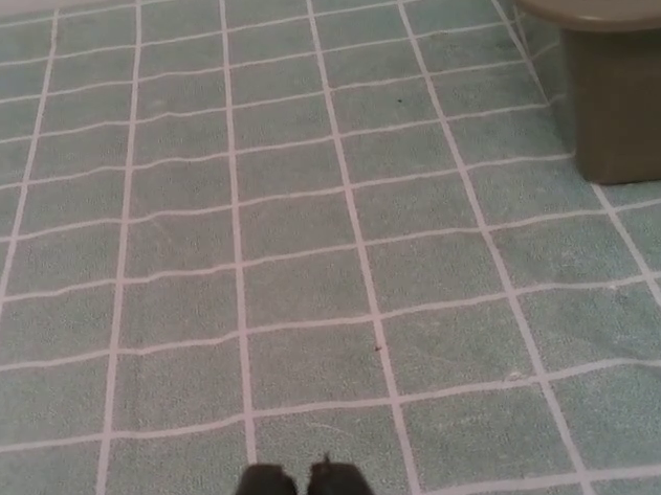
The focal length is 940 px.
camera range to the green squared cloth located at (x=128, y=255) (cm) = 37
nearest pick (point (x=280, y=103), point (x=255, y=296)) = point (x=255, y=296)
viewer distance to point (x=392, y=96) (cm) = 45
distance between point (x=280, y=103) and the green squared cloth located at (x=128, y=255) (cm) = 12
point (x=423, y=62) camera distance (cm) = 47
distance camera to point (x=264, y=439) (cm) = 29
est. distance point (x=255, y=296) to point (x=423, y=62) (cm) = 18
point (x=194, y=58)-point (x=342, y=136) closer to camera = point (x=342, y=136)
